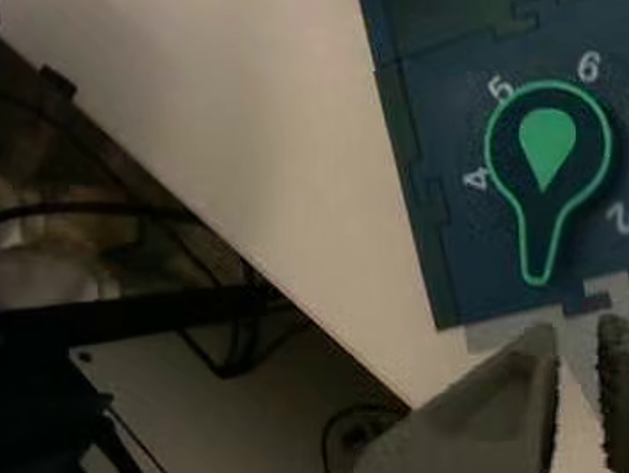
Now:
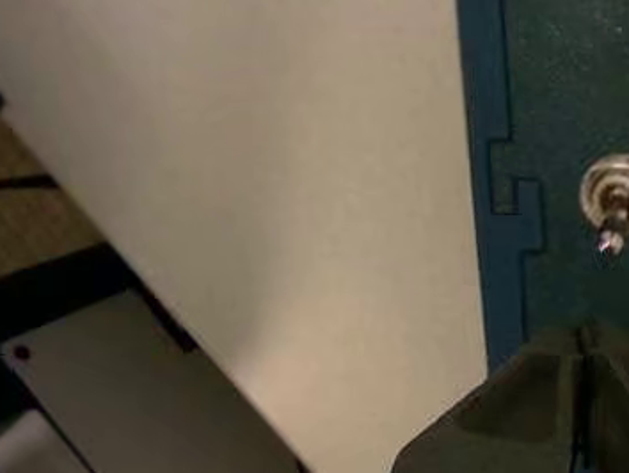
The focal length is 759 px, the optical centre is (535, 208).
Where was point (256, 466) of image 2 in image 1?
[287, 466]
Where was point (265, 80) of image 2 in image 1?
[246, 18]
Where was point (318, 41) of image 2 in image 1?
out of view
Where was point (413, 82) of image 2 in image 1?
out of view
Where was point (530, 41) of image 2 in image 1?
out of view
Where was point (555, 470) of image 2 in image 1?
on the gripper
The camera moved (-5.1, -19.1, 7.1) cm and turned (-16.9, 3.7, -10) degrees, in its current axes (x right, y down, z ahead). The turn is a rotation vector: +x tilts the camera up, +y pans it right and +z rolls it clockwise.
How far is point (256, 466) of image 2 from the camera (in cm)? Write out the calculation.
In image 1: (287, 466)
Lens distortion: small
Corrected for the turn = (287, 466) rotated by (16.9, -3.7, 10) degrees = (223, 188)
Parallax in y = 188 - 466 = -278 px
Pixels from centre = 188 - 208 = -20 px
Depth = (focal length * move down - pixels from centre * move ahead) / parallax = (759 * (-19.1) - (-20) * 7.1) / (-278) = (-14496.9 - (-142)) / (-278) = -14354.9 / (-278) = 51.6 cm
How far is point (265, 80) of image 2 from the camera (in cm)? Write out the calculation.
In image 1: (246, 18)
Lens distortion: small
Corrected for the turn = (246, 18) rotated by (16.9, -3.7, 10) degrees = (207, -320)
Parallax in y = -320 - 80 = -400 px
Pixels from centre = -320 - 208 = -528 px
Depth = (focal length * move down - pixels from centre * move ahead) / parallax = (759 * (-19.1) - (-528) * 7.1) / (-400) = (-14496.9 - (-3748.8)) / (-400) = -10748.1 / (-400) = 26.9 cm
